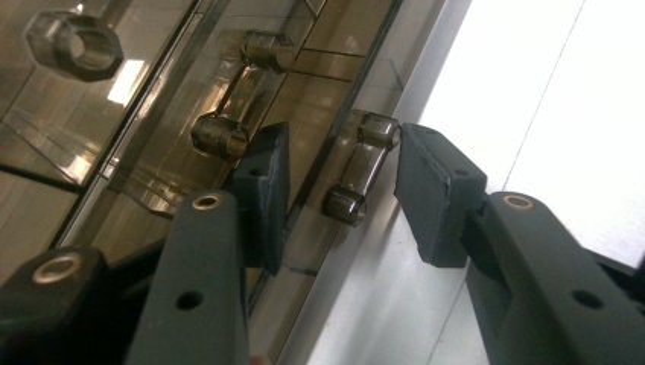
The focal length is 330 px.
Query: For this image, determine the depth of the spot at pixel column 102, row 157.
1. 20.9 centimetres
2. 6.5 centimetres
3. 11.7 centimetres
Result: 2. 6.5 centimetres
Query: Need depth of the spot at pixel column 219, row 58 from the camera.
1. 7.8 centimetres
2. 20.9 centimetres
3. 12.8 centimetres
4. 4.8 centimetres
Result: 1. 7.8 centimetres
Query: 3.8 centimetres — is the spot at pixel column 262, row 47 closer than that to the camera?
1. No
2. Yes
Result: 1. No
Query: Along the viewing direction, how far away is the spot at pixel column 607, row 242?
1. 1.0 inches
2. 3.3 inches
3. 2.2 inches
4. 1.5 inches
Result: 2. 3.3 inches
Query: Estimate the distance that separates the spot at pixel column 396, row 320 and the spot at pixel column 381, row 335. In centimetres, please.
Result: 0.7 centimetres
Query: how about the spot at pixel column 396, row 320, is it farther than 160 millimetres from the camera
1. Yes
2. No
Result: 2. No
